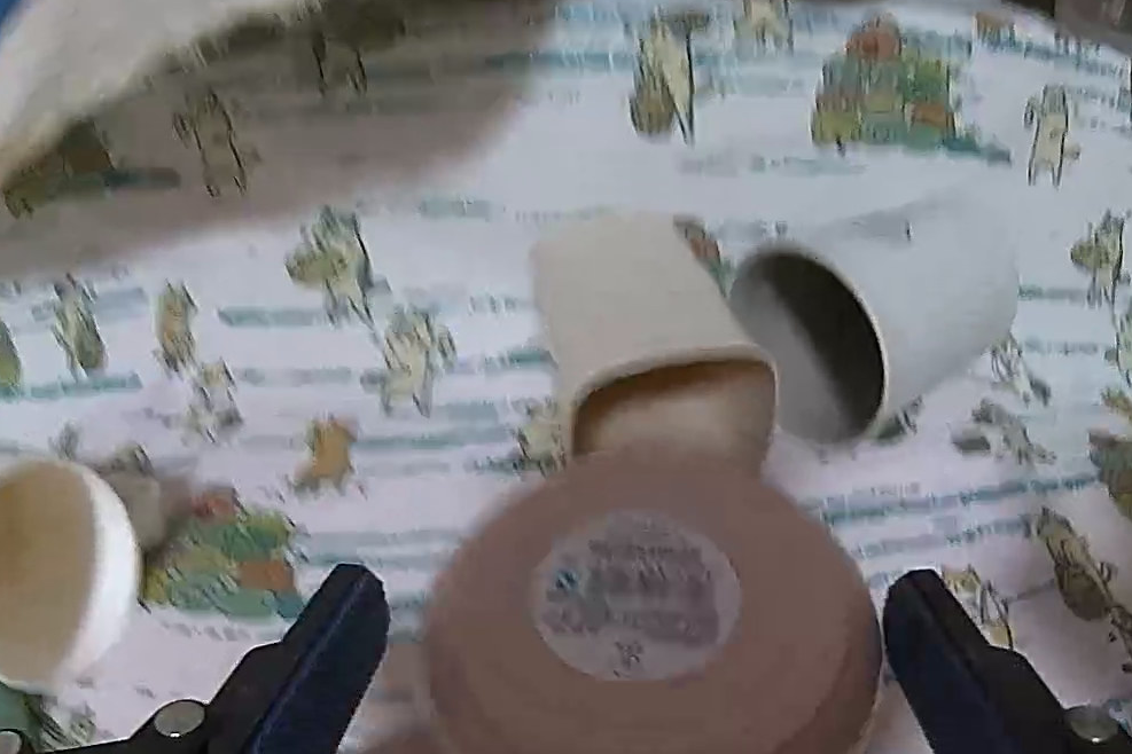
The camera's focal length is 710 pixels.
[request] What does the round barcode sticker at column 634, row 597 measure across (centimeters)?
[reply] Looks like 3 cm.
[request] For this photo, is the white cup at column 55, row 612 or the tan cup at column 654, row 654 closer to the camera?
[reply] The tan cup is nearer the lens.
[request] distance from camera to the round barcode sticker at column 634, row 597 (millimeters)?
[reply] Roughly 114 mm from the viewpoint.
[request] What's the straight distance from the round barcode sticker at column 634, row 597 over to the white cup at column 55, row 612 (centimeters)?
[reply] Straight line: 23 cm.
